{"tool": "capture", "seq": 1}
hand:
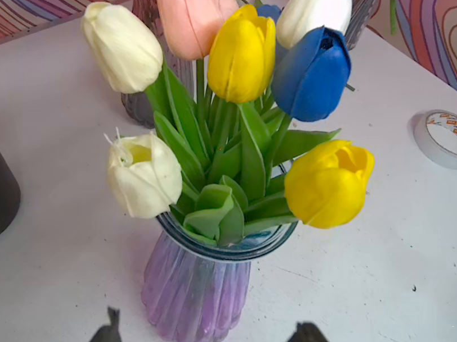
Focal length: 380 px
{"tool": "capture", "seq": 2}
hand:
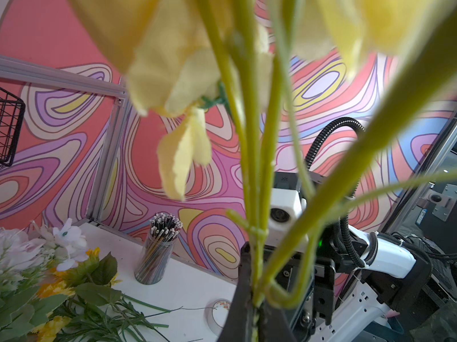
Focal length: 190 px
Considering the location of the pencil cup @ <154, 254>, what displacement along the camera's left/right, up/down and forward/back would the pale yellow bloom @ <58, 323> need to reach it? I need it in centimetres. 9.9 to the right; 5.0 up; 18.0 forward
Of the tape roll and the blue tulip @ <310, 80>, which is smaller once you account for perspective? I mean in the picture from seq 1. blue tulip
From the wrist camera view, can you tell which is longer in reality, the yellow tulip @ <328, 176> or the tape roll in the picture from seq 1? tape roll
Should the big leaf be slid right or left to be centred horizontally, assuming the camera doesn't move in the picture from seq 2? right
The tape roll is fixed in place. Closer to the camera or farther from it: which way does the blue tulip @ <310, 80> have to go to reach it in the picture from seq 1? farther
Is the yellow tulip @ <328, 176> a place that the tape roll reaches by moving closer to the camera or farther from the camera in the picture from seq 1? closer
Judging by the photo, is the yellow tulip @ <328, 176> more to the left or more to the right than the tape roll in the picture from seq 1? left
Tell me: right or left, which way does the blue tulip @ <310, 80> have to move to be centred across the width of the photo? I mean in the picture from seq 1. left
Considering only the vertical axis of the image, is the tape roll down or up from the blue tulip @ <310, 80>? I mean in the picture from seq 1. down
